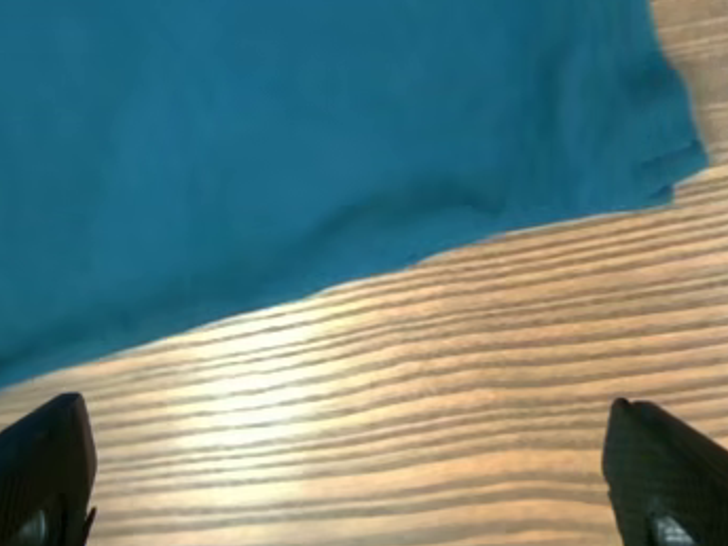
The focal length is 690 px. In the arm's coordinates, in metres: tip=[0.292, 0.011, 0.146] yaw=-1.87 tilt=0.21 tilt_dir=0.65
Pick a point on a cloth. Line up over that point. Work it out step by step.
Cloth: at (155, 60)
Spot straight below the gripper: (442, 144)
Gap right in the image ≈ -0.109 m
Gap up in the image ≈ 0.026 m
Image right, in the arm's axes = (cos(yaw), sin(yaw)) = (cos(-1.87), sin(-1.87)) = (-0.295, -0.956)
Image up, in the arm's axes = (-sin(yaw), cos(yaw)) = (0.956, -0.295)
Move = gap right × image right + gap up × image up = -0.109 × (-0.295, -0.956) + 0.026 × (0.956, -0.295) = (0.057, 0.097) m
Target = tip + move = (0.292, 0.011) + (0.057, 0.097) = (0.349, 0.108) m
Distance to move = √(0.057² + 0.097²) = 0.113 m
Lined up before the move (within 0.02 m)? 0.113 ≥ 0.02, so no
